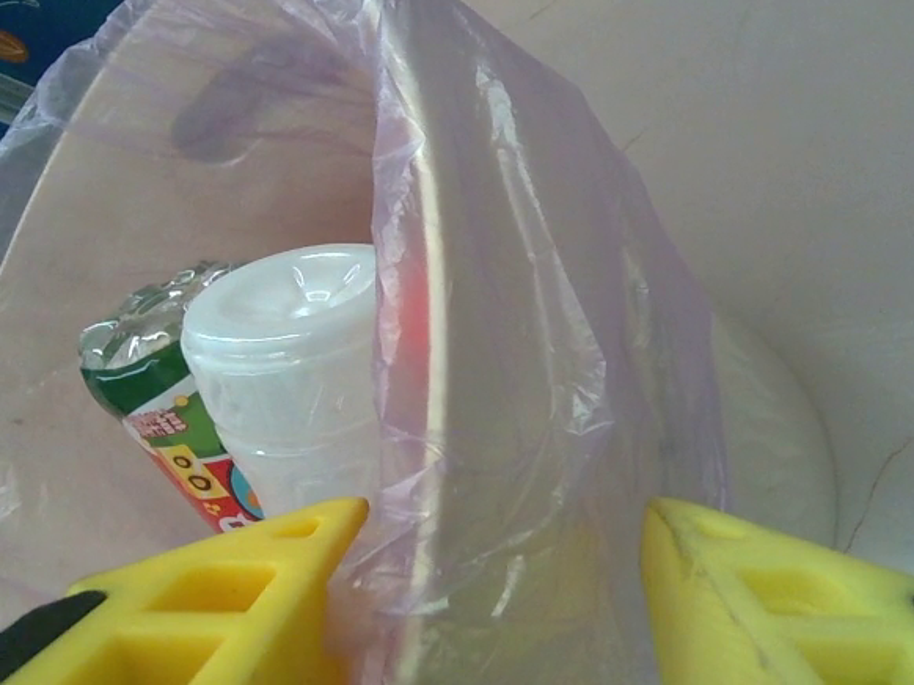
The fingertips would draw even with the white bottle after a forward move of 6 cm.
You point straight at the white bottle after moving 5 cm left and 0 cm up.
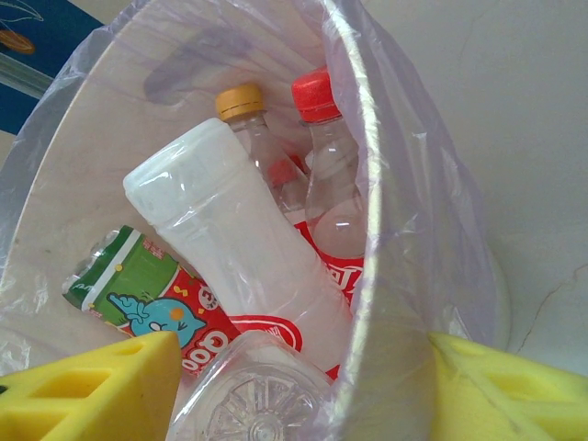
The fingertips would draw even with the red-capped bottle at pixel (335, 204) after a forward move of 9 cm.
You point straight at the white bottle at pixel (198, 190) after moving 4 cm left and 2 cm up.
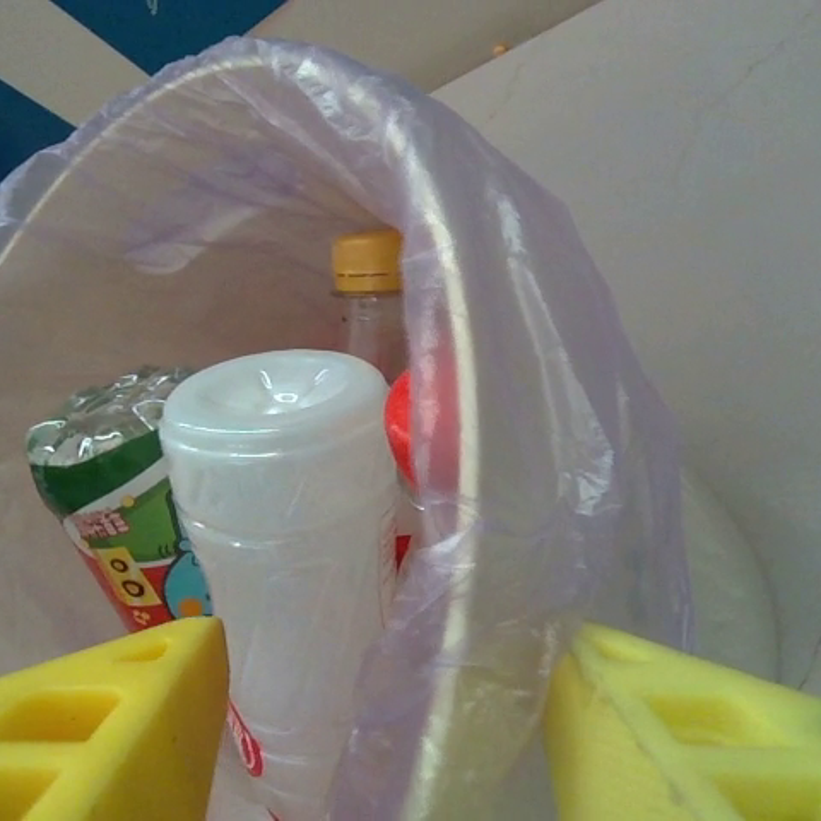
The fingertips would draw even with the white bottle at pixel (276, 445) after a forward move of 6 cm.
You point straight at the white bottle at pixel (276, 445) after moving 2 cm left and 0 cm up.
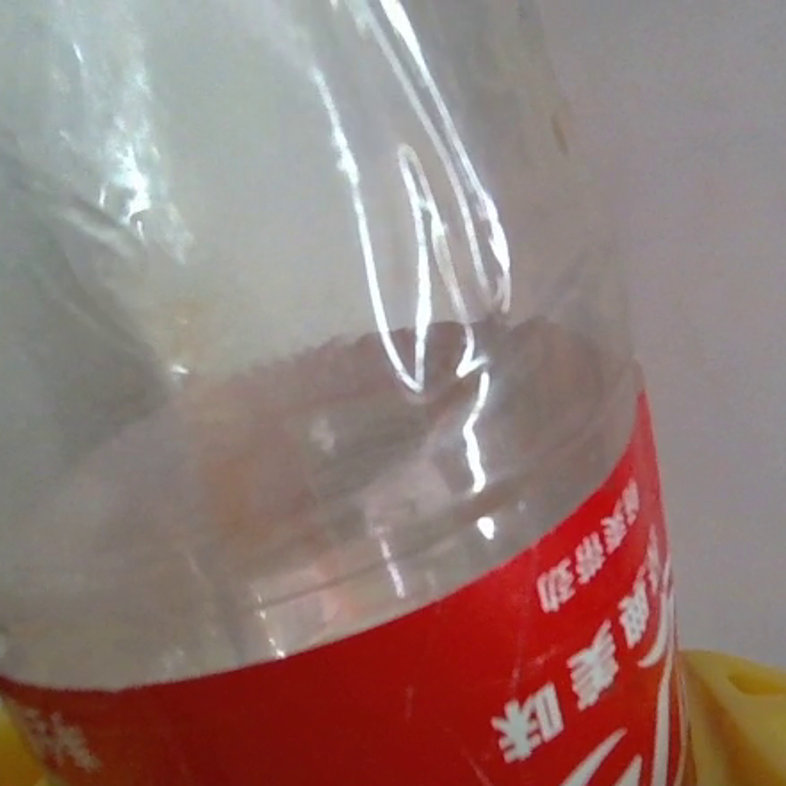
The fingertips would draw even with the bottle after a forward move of 5 cm.
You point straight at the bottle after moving 4 cm left and 2 cm up.
